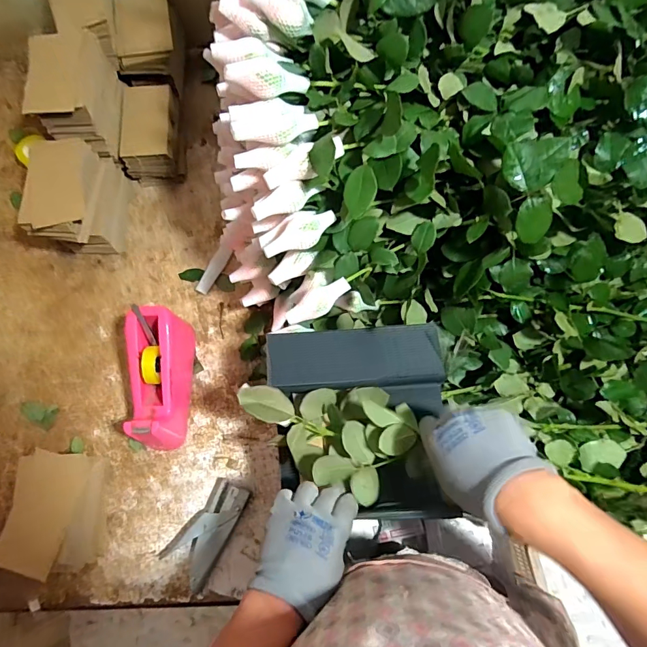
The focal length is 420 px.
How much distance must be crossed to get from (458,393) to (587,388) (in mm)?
150

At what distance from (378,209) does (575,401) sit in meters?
0.364

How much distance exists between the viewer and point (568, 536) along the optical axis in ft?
1.023

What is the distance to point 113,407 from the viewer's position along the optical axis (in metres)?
0.632

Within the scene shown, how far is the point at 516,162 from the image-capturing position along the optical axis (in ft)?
1.397

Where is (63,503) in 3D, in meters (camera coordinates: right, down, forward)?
(-0.344, 0.238, 0.513)

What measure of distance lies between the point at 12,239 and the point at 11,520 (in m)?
0.490

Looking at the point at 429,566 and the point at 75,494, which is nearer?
the point at 429,566

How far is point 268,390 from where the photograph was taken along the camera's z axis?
48.3cm

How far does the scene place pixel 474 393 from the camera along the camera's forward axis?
56.8 cm

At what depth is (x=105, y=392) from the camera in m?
0.635

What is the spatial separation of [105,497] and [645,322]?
32.42 inches

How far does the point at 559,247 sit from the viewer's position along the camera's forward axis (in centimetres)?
53.8

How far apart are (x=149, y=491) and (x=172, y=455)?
0.062 meters

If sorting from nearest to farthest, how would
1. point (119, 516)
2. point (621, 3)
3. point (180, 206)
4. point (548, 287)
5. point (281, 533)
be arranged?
point (281, 533) → point (621, 3) → point (119, 516) → point (548, 287) → point (180, 206)

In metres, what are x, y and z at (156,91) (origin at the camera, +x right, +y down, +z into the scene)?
(-0.281, -0.385, 0.714)

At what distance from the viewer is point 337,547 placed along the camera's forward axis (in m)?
0.393

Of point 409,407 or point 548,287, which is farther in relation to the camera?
point 548,287

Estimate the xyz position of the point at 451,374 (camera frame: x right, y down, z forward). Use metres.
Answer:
(0.173, 0.072, 0.577)

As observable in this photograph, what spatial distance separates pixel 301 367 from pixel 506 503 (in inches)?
10.16

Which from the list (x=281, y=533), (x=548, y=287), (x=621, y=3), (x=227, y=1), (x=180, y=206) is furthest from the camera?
(x=180, y=206)

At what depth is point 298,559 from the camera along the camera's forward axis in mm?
380

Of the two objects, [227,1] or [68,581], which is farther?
[68,581]
